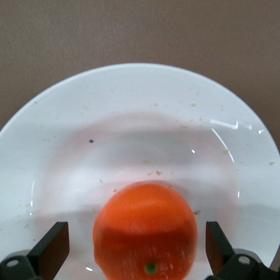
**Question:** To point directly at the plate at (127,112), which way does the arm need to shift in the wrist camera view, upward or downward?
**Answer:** Up.

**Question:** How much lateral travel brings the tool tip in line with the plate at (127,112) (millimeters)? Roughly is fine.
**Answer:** 8 millimetres to the left.

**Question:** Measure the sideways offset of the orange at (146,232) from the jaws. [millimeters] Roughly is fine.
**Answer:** 7 millimetres to the right.

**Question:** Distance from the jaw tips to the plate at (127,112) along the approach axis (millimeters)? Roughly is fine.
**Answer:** About 10 millimetres.

